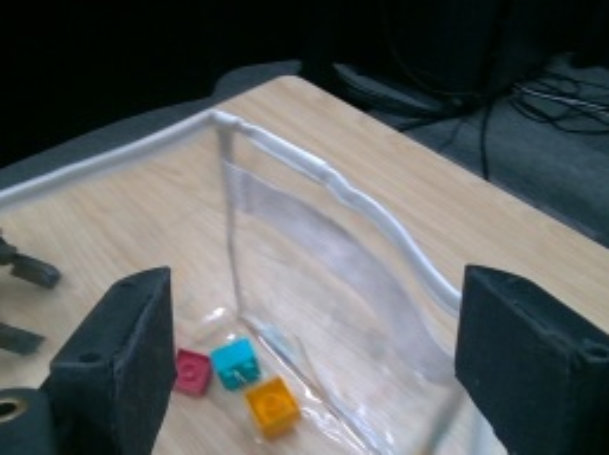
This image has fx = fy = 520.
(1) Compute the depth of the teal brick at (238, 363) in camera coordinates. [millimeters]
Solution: 382 mm.
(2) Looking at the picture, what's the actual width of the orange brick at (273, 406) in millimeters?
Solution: 32 mm.
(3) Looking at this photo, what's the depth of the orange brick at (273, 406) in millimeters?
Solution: 370 mm.
